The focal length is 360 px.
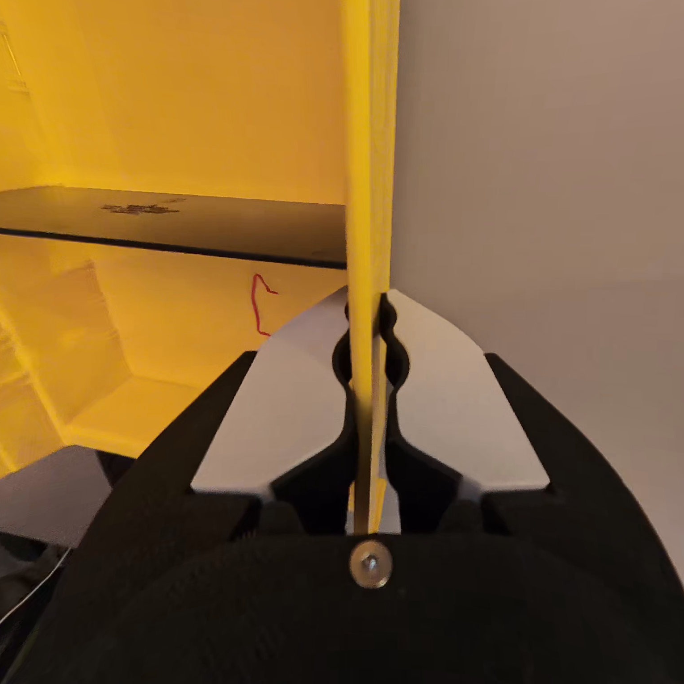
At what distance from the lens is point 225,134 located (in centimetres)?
15.6

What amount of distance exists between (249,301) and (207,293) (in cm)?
2.5

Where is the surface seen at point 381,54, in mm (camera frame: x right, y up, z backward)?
(10, 69, -79)

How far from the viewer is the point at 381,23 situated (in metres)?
0.076

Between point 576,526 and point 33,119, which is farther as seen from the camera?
point 33,119

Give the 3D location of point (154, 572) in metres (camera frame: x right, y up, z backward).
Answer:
(-0.027, -0.033, -0.059)

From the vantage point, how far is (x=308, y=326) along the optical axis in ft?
0.352

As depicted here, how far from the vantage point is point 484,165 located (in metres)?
0.154

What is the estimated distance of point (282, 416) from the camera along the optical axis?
0.081m

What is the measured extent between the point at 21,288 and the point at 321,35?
0.188 m

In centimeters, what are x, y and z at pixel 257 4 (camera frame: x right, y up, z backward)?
(-3.1, 12.7, -12.8)

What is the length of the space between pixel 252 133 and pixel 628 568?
0.583ft

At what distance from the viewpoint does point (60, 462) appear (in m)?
0.386

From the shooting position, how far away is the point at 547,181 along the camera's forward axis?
0.148 meters

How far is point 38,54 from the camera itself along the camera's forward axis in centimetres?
16.1

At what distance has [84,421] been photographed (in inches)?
8.88

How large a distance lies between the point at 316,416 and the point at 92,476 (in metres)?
0.391

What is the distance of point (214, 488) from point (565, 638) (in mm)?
56

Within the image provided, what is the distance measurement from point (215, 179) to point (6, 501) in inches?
19.40

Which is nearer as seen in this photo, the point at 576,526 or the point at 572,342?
the point at 576,526
